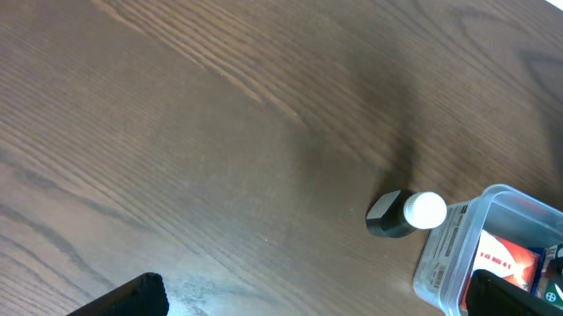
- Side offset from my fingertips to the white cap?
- 0.094 m to the right
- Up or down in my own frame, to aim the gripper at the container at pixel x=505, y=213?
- Down
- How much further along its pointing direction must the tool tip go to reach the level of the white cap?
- 0.148 m
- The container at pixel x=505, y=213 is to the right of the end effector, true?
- Yes
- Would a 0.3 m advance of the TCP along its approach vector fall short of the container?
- No
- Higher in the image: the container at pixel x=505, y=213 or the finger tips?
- The container at pixel x=505, y=213
